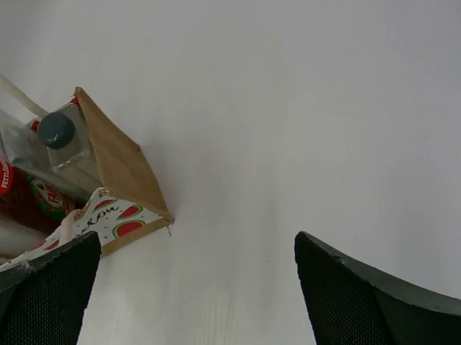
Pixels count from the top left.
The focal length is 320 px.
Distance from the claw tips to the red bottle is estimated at 11 in.
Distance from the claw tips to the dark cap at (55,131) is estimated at 9 in.
